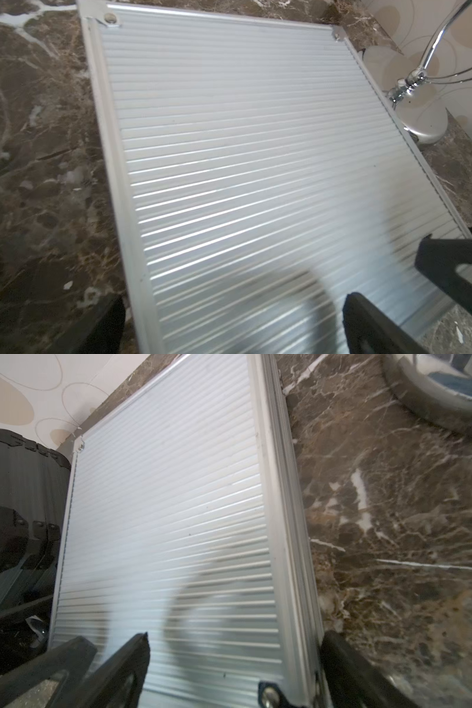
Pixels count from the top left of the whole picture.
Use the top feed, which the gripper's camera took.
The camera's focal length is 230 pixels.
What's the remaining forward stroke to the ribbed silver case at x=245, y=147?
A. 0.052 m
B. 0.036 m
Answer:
A. 0.052 m
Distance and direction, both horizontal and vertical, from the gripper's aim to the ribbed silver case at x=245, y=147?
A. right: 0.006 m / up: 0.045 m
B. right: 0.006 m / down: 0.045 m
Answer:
A. right: 0.006 m / up: 0.045 m
